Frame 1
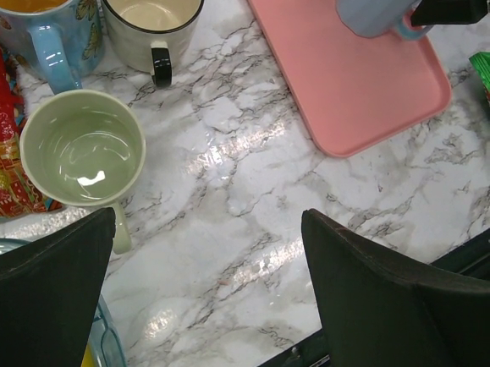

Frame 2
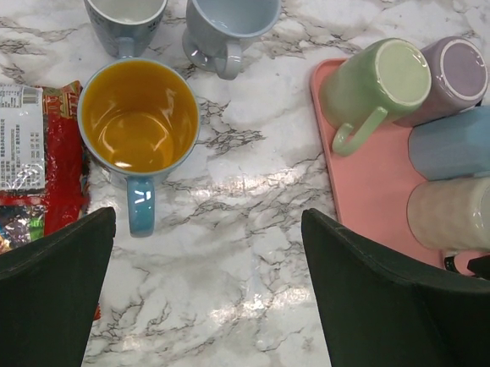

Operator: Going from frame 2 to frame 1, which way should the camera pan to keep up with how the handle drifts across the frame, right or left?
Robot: left
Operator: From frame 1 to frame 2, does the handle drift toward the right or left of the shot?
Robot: right
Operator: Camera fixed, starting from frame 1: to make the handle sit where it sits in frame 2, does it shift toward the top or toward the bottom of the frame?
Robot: toward the bottom
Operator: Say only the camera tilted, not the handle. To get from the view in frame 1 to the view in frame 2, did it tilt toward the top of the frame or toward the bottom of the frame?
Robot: toward the top of the frame
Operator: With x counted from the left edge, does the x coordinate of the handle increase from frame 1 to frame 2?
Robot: yes
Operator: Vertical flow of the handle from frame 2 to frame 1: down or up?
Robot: up
